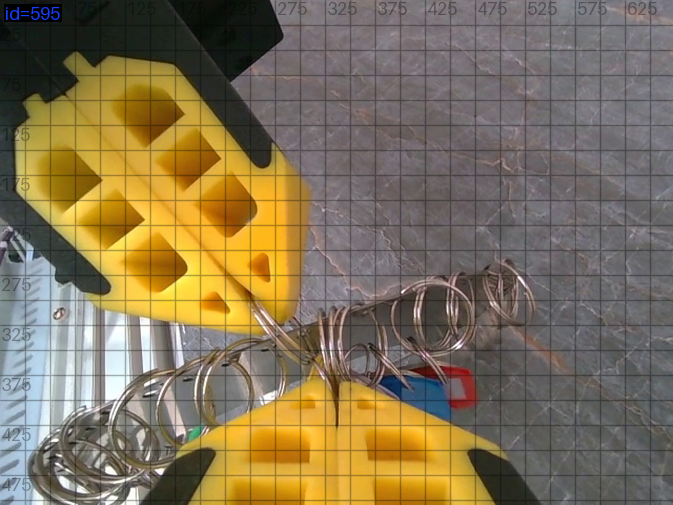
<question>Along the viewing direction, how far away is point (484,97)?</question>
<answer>Its depth is about 303 mm.</answer>
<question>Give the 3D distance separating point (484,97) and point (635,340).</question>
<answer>It comes to 195 mm.</answer>
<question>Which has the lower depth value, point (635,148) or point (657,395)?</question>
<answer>Point (657,395) is closer.</answer>
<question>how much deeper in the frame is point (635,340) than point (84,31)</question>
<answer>Point (635,340) sits 115 mm further back.</answer>
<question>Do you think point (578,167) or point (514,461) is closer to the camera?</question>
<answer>Point (514,461), by the look of it.</answer>
